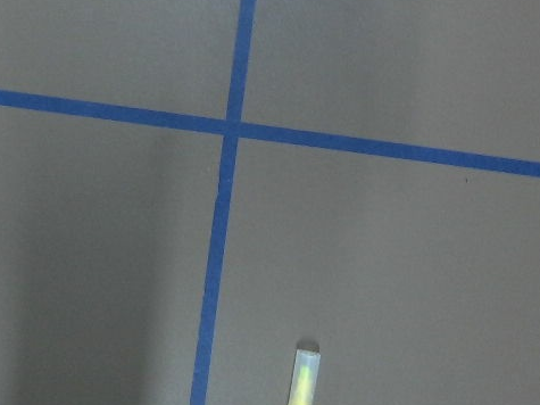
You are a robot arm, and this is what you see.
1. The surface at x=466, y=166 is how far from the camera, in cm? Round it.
36 centimeters from the camera.
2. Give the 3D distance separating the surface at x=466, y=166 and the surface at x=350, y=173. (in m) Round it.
roughly 0.08 meters
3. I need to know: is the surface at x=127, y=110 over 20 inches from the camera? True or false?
false
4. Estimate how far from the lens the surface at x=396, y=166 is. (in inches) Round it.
14 inches.
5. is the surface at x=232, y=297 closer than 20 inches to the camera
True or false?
true
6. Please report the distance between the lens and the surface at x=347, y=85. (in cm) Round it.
Depth: 35 centimeters.
